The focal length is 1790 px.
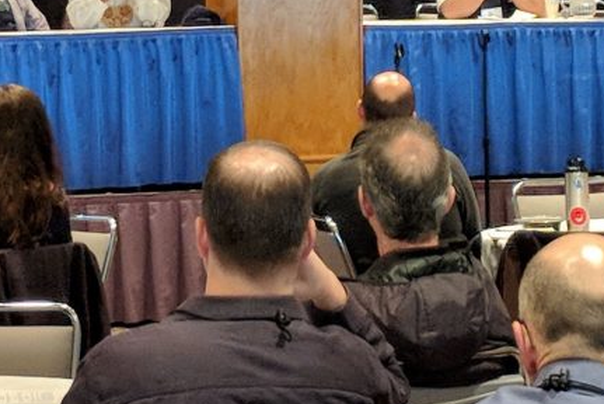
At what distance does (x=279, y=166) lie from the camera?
286 centimetres

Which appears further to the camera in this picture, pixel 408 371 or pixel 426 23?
pixel 426 23

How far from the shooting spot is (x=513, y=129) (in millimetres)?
8343

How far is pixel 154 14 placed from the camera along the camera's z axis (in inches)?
322

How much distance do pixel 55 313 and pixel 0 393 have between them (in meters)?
1.03

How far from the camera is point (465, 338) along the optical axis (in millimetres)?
3451

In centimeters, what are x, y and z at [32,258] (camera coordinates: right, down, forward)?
(-68, 15, 453)

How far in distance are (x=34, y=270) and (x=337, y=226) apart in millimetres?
1253

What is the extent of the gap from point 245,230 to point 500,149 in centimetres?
562

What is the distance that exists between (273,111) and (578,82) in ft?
4.89

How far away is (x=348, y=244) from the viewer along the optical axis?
18.0ft

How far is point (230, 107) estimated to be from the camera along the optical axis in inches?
310

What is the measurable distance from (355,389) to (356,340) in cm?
9

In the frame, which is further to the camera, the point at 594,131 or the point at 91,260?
the point at 594,131

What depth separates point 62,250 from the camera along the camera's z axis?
4570 millimetres

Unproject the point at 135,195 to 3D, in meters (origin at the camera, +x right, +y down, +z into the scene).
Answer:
(-0.73, -0.03, 7.86)

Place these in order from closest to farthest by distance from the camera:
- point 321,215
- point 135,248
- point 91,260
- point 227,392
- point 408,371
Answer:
point 227,392, point 408,371, point 91,260, point 321,215, point 135,248

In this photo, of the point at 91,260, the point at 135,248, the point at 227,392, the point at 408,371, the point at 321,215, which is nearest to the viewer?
the point at 227,392

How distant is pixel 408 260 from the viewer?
11.7 feet

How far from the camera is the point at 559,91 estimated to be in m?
8.38

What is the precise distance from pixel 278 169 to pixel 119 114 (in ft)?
16.6

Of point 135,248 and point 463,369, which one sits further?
point 135,248

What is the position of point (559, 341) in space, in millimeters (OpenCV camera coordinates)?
(311, 168, 2206)
